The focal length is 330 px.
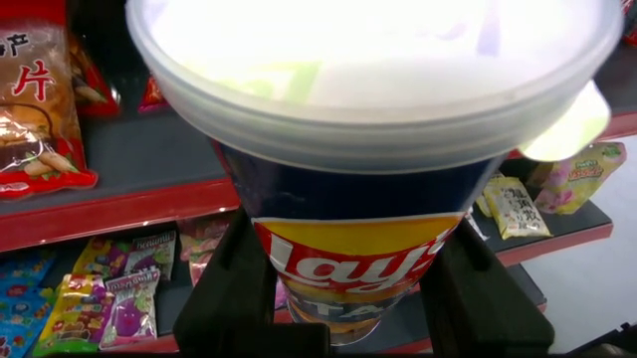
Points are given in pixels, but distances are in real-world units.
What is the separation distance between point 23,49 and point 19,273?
587 mm

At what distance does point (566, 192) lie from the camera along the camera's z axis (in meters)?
0.82

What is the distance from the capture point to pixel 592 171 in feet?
2.62

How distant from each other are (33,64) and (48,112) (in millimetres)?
62

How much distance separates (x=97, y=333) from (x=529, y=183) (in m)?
1.10

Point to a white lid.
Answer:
(368, 149)

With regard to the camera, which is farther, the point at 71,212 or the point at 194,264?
the point at 194,264

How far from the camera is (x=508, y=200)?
2.823ft

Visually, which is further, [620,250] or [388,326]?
[620,250]

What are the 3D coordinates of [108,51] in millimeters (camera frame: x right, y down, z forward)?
(-326, -204, 495)

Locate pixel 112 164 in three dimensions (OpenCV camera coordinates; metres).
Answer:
(-0.240, -0.021, 0.372)

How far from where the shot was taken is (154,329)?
62.7 centimetres

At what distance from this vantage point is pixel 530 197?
884mm

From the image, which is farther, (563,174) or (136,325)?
(563,174)

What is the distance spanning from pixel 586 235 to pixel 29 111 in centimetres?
115.0

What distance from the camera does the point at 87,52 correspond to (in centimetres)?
45.1

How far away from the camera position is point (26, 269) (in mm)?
708

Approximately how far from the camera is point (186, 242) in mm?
760
